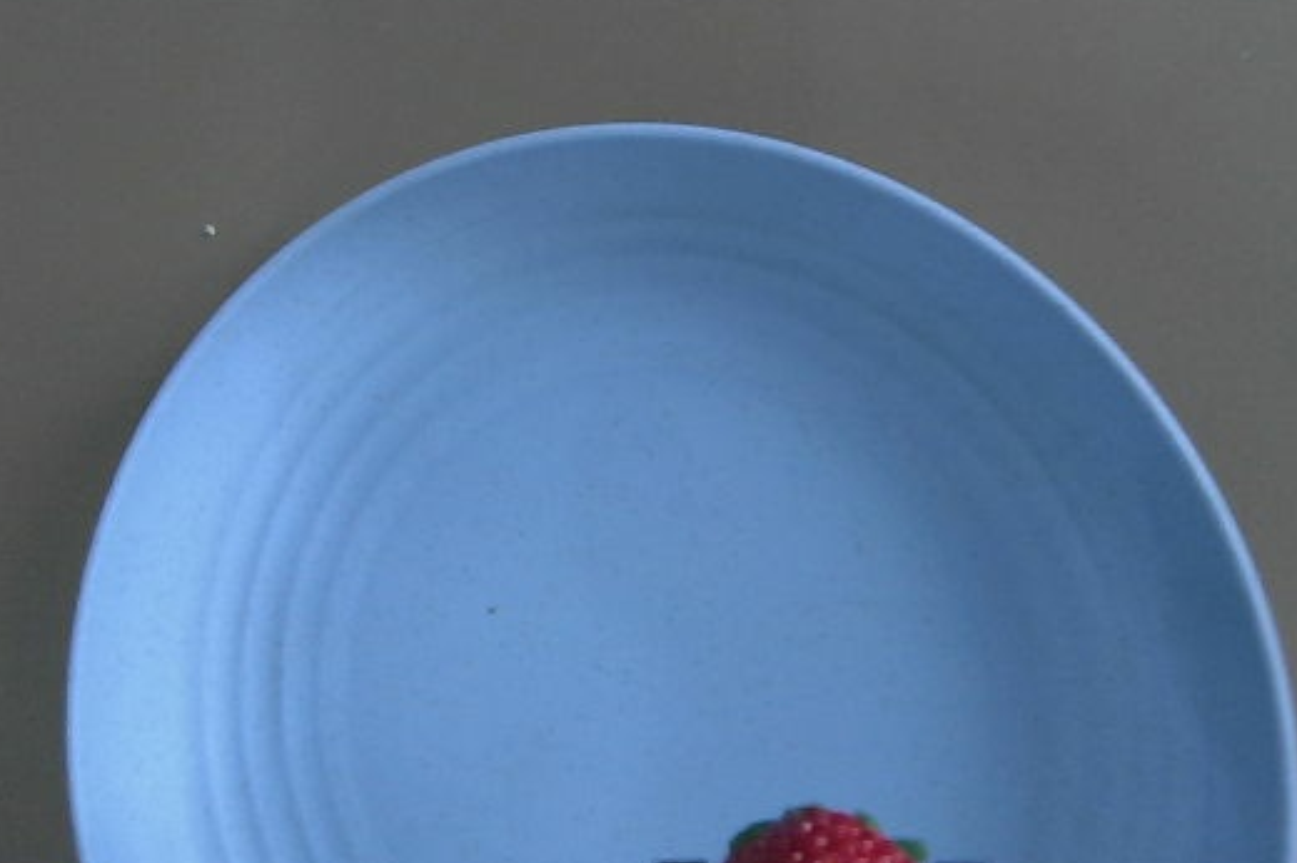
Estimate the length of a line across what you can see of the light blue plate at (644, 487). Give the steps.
True span ≈ 20.6 cm
Edge pixels: (106, 512), (1225, 512)
Apparent span = 1225 − 106 = 1119 px
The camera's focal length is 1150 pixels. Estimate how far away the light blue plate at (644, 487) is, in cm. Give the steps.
Distance = focal length × true span ÷ apparent span = 1150 × 20.6 ÷ 1119 = 21.2 cm
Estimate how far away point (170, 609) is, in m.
0.230
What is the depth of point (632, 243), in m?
0.224
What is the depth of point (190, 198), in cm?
26.0
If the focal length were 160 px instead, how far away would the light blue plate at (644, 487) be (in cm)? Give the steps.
Distance = focal length × true span ÷ apparent span = 160 × 20.6 ÷ 1119 = 2.9 cm
